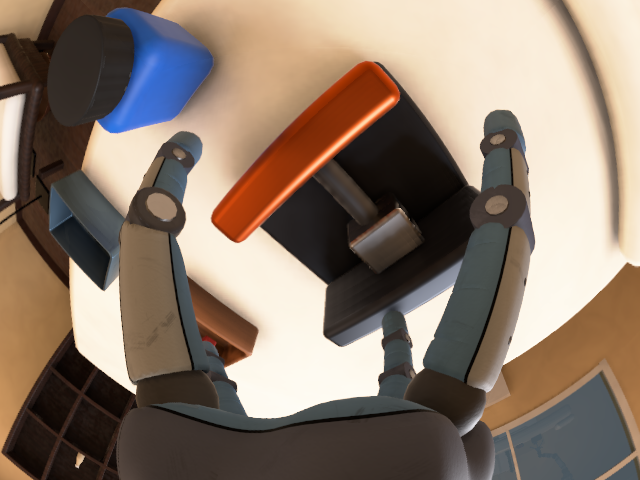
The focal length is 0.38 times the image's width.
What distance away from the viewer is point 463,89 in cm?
17.2

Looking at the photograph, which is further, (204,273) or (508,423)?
(508,423)

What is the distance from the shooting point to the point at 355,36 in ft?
0.522

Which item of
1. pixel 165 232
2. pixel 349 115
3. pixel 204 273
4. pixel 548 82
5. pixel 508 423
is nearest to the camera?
pixel 165 232

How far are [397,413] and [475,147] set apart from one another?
0.253 meters

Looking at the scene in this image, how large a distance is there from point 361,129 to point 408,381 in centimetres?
13.3

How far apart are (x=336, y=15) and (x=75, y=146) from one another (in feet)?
5.948

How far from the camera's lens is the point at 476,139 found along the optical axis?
19.5 centimetres

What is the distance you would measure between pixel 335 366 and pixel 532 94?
0.491 metres

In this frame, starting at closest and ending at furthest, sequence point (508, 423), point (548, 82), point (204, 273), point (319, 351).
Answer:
point (548, 82) → point (204, 273) → point (319, 351) → point (508, 423)

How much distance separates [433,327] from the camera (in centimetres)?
33.3

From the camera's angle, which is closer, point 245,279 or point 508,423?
point 245,279

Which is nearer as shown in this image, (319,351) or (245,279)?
(245,279)

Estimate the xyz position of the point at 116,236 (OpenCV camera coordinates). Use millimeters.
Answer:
(-263, -5, 242)

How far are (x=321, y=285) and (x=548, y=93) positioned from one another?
1.189ft

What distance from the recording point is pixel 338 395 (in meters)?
0.468

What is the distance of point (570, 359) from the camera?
1113 mm

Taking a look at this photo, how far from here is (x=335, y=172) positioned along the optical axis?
6.66 inches

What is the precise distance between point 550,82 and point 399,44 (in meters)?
0.185

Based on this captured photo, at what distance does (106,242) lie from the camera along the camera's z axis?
0.225 meters

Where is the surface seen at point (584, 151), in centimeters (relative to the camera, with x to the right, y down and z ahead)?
(34.7, -11.6, 17.1)

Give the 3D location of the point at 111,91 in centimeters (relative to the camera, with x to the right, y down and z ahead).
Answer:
(-12.5, -8.9, 9.0)

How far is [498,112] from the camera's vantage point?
0.073 meters
